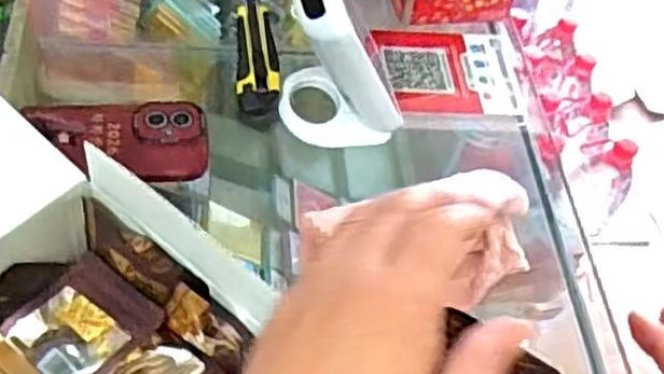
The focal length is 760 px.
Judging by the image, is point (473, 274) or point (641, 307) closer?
point (473, 274)

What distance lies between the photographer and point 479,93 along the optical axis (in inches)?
29.26

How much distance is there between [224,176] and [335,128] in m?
0.208

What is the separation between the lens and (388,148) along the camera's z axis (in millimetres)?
1100

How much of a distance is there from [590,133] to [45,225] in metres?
0.860

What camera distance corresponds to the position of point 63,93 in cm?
76.2

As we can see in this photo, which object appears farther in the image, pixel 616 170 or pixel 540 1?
pixel 540 1

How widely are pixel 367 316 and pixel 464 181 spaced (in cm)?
39.2

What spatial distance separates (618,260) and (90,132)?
1587mm

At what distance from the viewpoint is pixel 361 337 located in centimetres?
26.1

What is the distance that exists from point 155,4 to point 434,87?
351 mm

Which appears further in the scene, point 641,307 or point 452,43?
point 641,307

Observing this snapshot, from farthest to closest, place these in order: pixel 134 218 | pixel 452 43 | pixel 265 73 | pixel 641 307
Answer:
pixel 641 307 > pixel 452 43 > pixel 265 73 > pixel 134 218

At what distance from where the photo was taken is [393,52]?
755mm

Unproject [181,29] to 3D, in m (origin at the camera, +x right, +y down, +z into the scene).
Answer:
(-0.178, -0.186, 0.889)

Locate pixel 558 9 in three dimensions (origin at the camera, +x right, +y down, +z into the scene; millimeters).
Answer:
(362, -285, 1275)

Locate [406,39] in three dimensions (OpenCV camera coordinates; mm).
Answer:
(73, -146, 771)

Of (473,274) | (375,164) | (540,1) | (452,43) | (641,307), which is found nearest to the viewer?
(473,274)

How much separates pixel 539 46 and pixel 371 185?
0.380 m

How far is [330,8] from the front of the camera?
568mm

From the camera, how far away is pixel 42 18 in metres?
0.748

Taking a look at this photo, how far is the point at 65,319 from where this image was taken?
479 mm

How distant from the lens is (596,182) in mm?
1101
